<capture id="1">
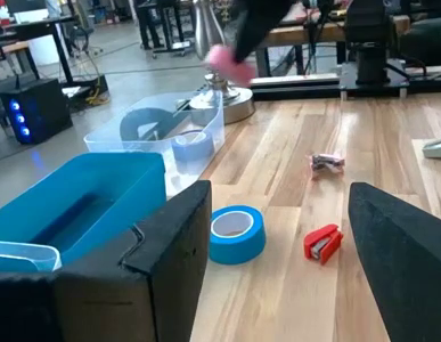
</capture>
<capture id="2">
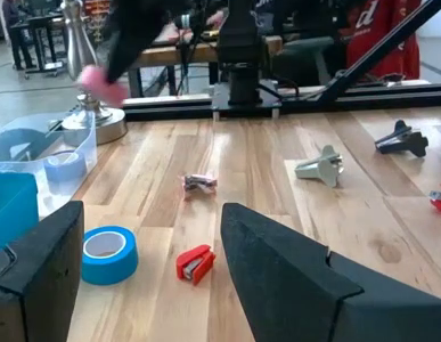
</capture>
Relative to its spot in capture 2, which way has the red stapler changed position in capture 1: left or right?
Right.
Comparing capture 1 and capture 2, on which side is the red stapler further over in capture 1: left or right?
Right.
